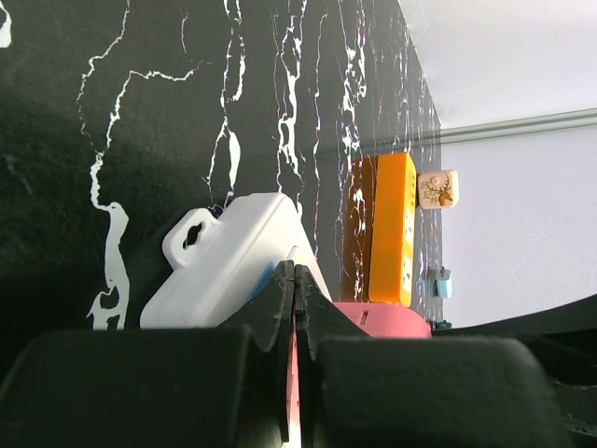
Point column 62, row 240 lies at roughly 105 mm from the camera.
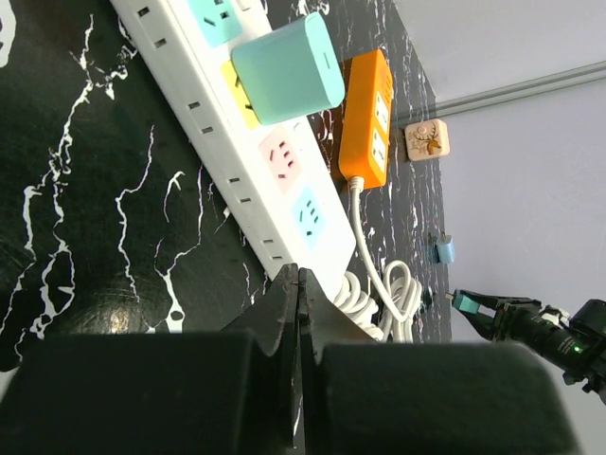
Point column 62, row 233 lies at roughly 135 mm from the camera.
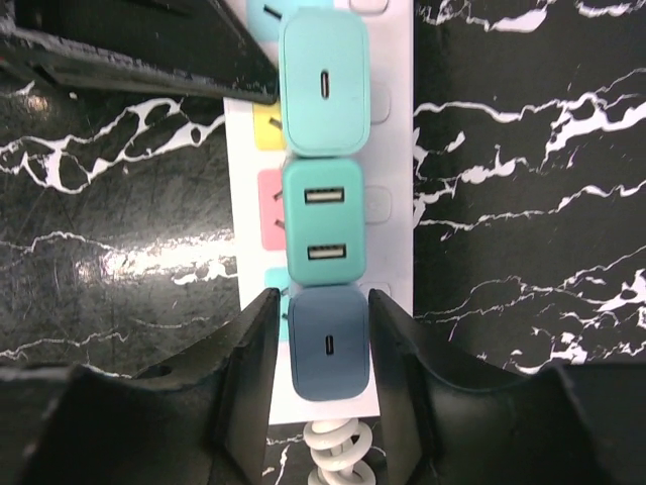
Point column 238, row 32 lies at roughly 138 mm from the camera.
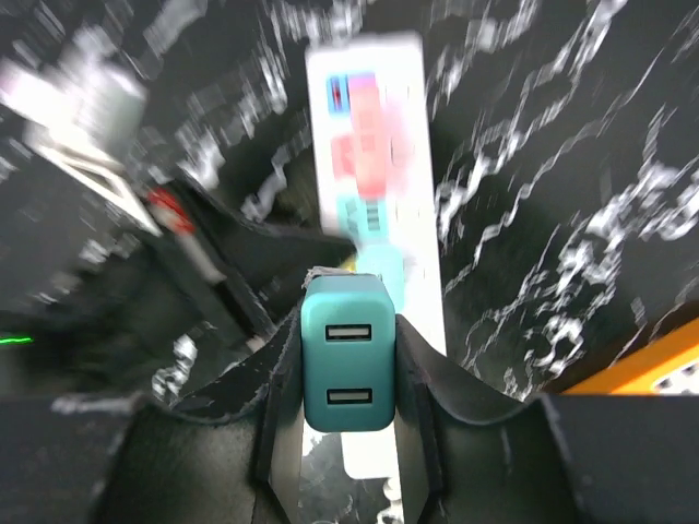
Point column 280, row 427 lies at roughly 96 mm from the camera.
